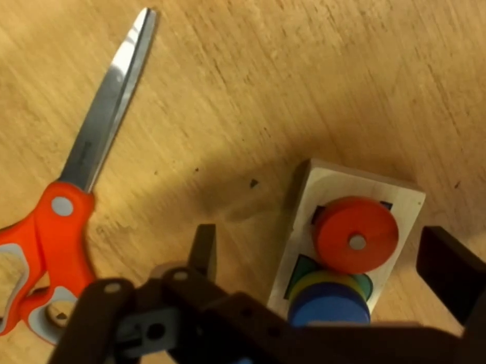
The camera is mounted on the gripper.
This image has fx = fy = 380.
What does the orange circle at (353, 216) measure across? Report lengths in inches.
about 1.5 in
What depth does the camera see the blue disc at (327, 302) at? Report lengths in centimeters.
about 16.9 cm
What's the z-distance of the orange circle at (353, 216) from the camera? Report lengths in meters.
about 0.164 m
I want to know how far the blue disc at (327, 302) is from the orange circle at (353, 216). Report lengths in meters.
about 0.040 m
